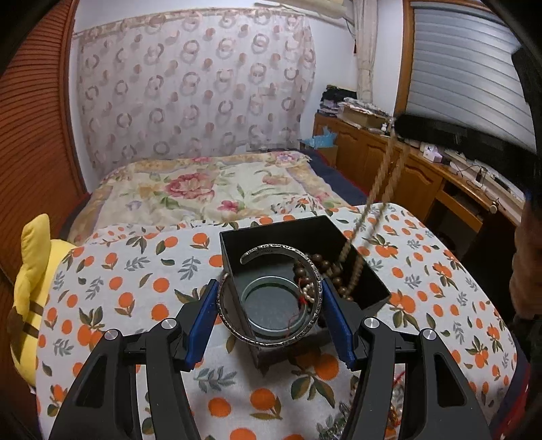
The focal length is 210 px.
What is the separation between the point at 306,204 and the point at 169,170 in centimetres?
87.3

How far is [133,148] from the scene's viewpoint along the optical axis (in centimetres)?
155.0

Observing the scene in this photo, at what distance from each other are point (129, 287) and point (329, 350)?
0.771 ft

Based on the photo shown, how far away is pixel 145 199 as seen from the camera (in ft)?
2.77

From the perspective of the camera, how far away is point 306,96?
1.82 m

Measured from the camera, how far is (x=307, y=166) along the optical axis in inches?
49.09

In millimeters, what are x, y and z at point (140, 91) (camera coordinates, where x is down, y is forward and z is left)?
(-1222, 1256, 1150)

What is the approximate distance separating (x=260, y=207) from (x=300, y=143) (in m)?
1.42

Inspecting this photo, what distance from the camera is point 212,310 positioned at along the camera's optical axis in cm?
9.8

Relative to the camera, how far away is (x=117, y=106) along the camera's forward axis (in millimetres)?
1234

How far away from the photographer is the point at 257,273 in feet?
0.78

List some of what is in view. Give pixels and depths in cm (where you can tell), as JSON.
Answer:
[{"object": "green bangle", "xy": [271, 304]}, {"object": "orange-print cloth", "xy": [135, 270], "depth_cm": 22.3}]

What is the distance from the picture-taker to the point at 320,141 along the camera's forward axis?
1.76m

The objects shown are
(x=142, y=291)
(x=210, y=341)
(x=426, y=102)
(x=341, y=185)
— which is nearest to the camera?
(x=210, y=341)

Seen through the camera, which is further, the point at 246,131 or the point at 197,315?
the point at 246,131

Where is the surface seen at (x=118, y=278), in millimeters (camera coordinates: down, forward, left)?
(61, 209, 194)

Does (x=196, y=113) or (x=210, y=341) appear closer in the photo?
(x=210, y=341)

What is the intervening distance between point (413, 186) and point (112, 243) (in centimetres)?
155.9
